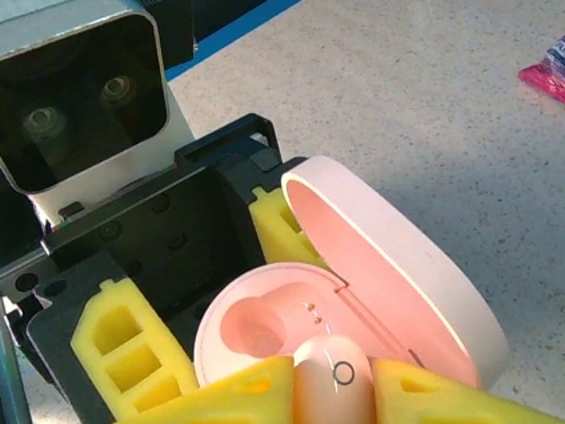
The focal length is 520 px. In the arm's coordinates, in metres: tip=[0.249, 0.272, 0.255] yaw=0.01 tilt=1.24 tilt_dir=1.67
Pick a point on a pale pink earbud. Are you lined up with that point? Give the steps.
Pale pink earbud: pixel (333, 380)
Where the gripper would land if lowered straight down: (336, 385)
Offset right in the image ≈ 0.002 m
Offset up in the image ≈ -0.002 m
Image right, in the arm's axes = (cos(yaw), sin(yaw)) = (cos(0.01), sin(0.01)) = (1.000, 0.010)
Image up, in the arm's axes = (-sin(yaw), cos(yaw)) = (-0.010, 1.000)
Move = offset right × image right + offset up × image up = 0.002 × (1.000, 0.010) + (-0.002) × (-0.010, 1.000) = (0.002, -0.002) m
Target = tip + move = (0.249, 0.272) + (0.002, -0.002) = (0.251, 0.270) m
Length of the move = √(0.002² + (-0.002)²) = 0.003 m
Lined up (within 0.02 m)? 0.003 < 0.02, so yes
